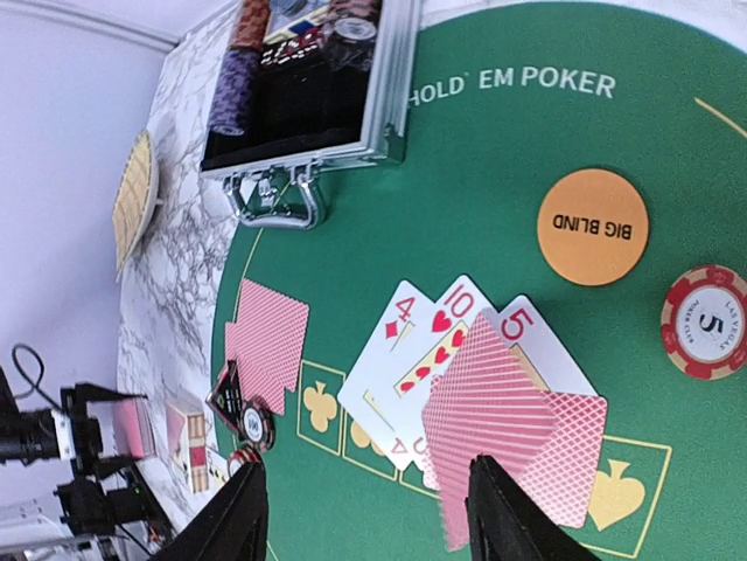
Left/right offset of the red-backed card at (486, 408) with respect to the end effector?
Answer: 0.057 m to the right
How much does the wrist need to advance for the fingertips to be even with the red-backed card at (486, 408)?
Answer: About 0.070 m
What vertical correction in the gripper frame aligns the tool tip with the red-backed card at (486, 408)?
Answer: 0.045 m down
